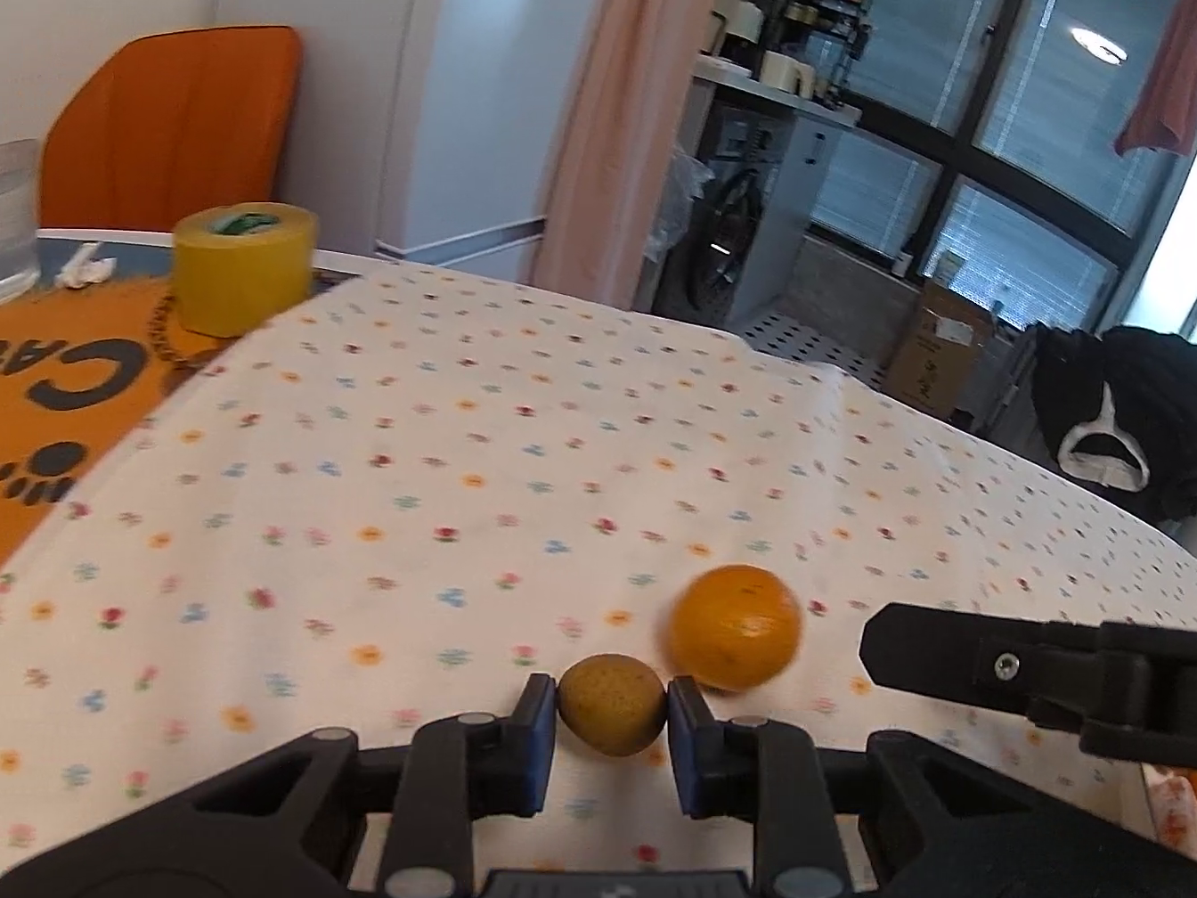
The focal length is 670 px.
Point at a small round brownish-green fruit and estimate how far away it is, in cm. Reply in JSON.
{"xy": [609, 703], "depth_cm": 14.2}
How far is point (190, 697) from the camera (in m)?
0.134
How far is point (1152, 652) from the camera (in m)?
0.076
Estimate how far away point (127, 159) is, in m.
0.642
